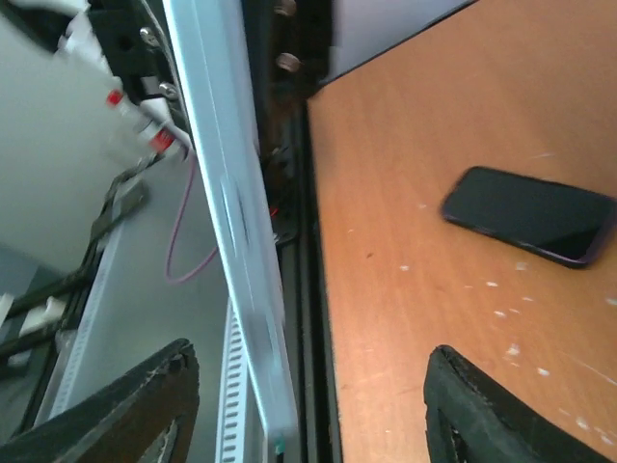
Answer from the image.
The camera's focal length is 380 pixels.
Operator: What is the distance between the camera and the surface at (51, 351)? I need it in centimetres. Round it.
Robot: About 72 cm from the camera.
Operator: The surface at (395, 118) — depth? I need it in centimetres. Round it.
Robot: That's 55 cm.
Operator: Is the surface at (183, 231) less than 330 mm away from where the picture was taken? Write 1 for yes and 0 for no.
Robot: 0
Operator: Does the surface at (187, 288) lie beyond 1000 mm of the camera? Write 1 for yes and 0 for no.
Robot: 0
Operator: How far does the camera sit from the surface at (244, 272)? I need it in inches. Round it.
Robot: The surface at (244, 272) sits about 4 in away.
